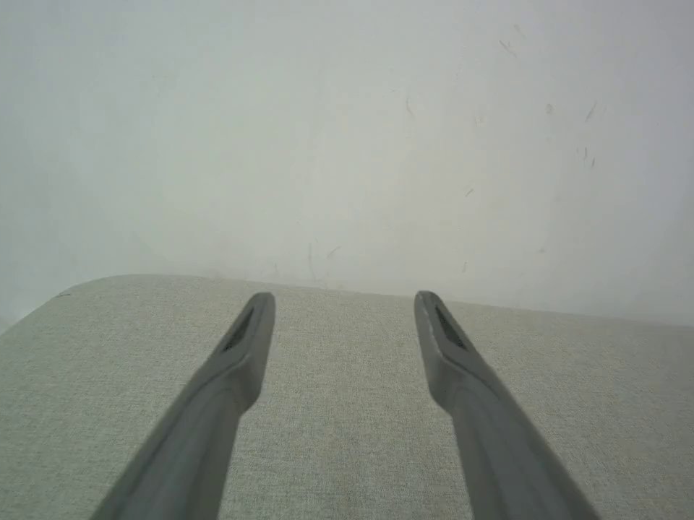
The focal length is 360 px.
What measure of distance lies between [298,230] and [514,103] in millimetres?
370

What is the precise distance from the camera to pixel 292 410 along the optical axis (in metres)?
0.260

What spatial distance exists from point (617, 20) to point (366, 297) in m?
0.498

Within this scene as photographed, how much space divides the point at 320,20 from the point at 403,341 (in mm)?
408

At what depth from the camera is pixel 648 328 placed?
0.458 metres

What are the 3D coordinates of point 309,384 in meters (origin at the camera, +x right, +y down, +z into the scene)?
(-0.030, 0.100, 0.285)

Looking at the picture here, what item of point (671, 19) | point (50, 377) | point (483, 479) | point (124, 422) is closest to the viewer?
point (483, 479)

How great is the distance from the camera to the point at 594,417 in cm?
28.0

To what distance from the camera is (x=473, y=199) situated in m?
0.550

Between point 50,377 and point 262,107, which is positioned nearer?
point 50,377

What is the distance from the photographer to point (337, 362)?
0.313m

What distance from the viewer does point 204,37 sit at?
45.0cm

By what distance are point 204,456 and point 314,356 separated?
263mm

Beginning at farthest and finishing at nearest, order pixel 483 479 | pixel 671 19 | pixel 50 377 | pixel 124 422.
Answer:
pixel 671 19, pixel 50 377, pixel 124 422, pixel 483 479

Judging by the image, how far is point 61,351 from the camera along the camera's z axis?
0.311 meters

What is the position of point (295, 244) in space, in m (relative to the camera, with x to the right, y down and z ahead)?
(-0.086, -0.024, 0.584)

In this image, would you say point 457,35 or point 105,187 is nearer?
point 457,35

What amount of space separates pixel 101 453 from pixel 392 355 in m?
0.225

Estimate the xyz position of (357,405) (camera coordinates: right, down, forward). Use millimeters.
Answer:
(7, 110, 269)

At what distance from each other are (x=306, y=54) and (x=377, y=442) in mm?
458

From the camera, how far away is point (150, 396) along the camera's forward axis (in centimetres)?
26.4

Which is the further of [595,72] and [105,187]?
[105,187]

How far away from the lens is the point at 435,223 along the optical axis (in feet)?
1.863
